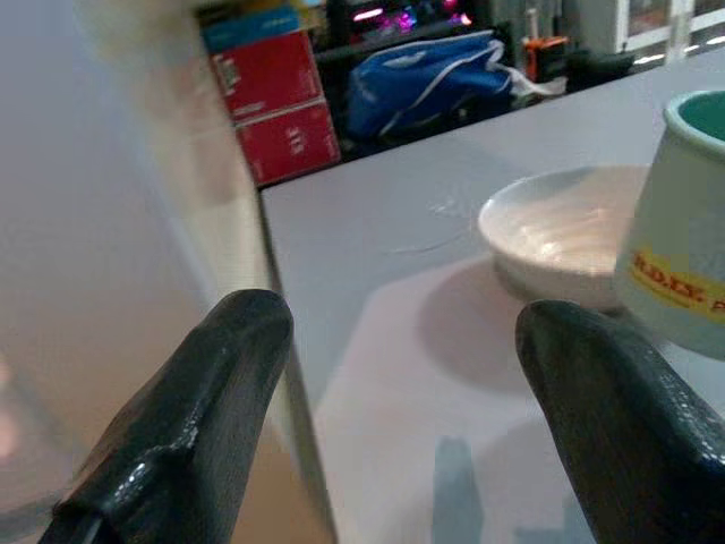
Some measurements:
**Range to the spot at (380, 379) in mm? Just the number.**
305

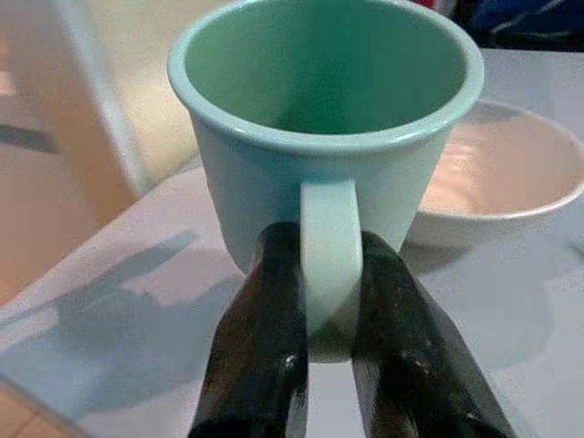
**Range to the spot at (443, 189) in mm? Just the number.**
262

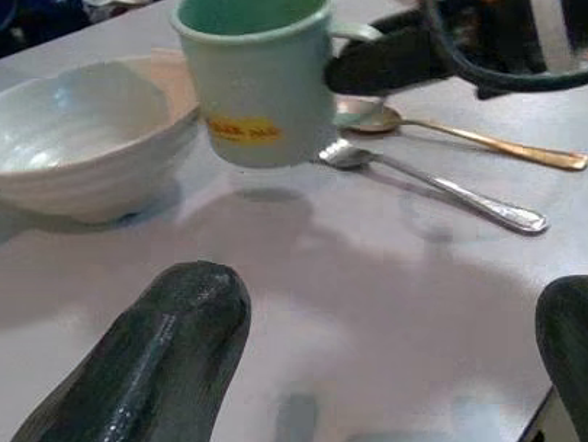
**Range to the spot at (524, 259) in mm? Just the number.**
287

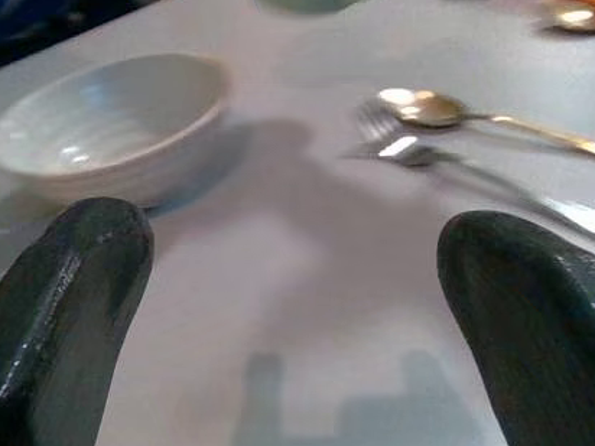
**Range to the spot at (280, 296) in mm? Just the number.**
293

